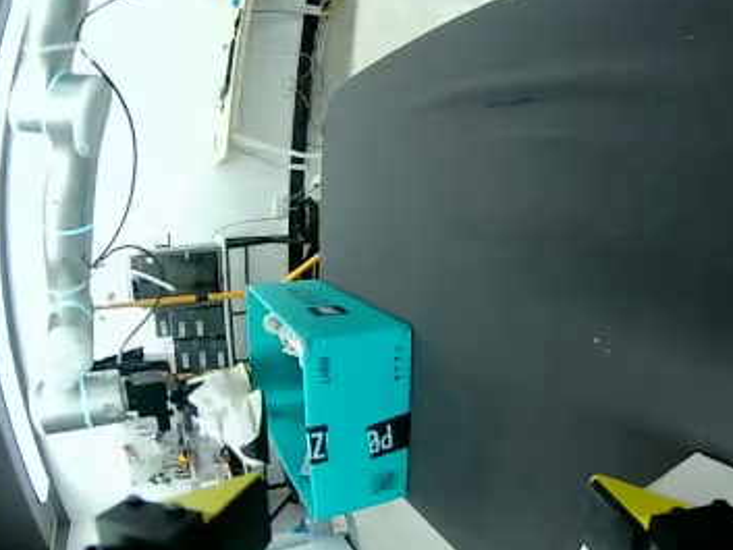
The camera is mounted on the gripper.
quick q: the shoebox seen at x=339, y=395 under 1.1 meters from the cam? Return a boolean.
true
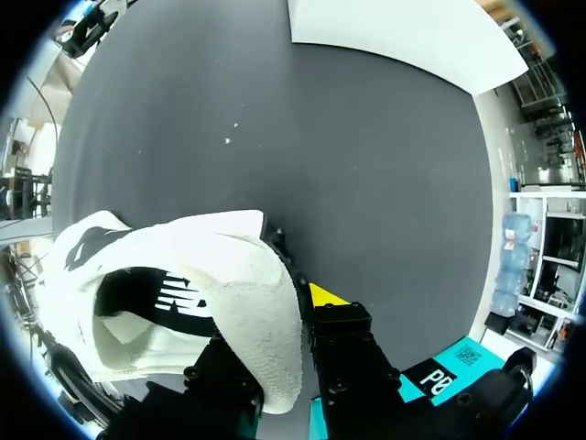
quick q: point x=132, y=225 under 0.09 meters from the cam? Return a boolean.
false
